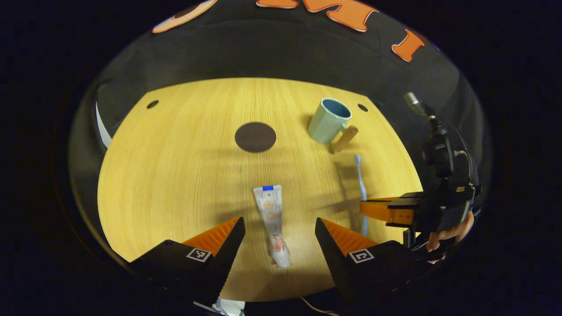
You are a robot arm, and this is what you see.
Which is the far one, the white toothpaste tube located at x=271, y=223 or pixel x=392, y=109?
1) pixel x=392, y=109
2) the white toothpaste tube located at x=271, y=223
1

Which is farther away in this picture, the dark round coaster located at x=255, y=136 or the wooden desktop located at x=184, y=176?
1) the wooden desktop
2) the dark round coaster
2

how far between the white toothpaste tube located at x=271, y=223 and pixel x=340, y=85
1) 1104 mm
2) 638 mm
2

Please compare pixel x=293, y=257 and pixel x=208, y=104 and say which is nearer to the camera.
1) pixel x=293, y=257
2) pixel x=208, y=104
1

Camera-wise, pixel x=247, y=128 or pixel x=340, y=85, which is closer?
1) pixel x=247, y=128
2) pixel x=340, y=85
1

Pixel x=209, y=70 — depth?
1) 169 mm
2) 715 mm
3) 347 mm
3

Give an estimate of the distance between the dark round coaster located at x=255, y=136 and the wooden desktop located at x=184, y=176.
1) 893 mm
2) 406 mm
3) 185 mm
3

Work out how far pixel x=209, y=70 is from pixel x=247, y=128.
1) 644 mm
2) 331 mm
2

